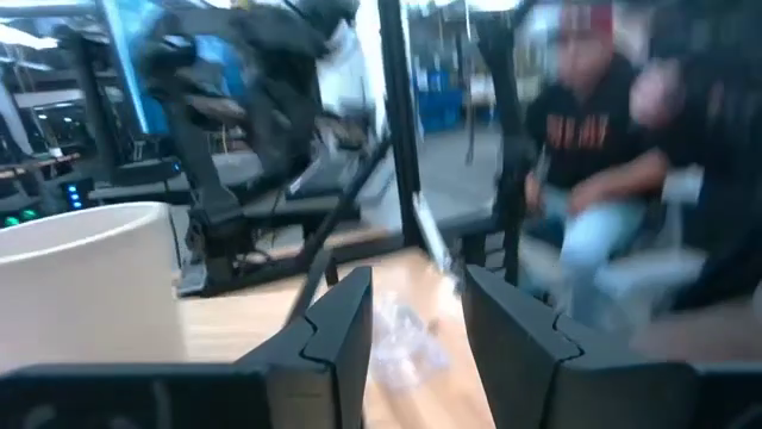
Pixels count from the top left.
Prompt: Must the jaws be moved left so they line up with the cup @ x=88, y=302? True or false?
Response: True.

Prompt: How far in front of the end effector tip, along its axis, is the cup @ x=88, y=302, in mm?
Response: 40mm.

